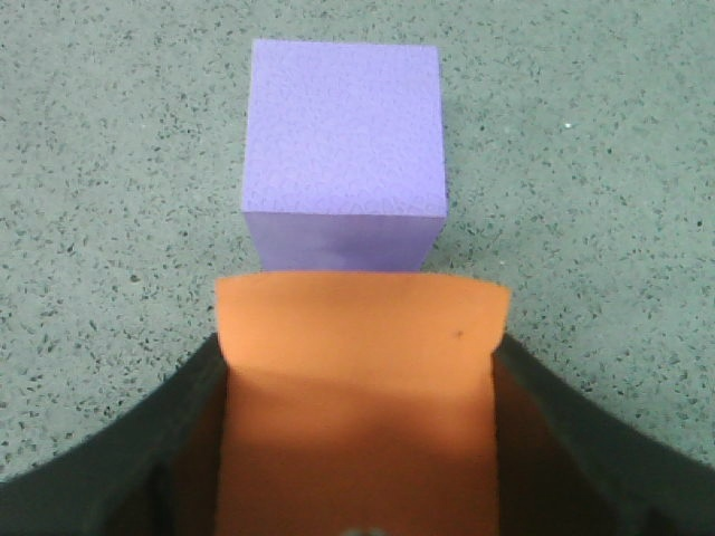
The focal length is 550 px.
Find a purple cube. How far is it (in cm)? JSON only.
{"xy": [346, 189], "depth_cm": 16.1}
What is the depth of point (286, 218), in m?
0.162
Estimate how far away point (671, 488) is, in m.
0.065
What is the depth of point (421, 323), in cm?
10.4
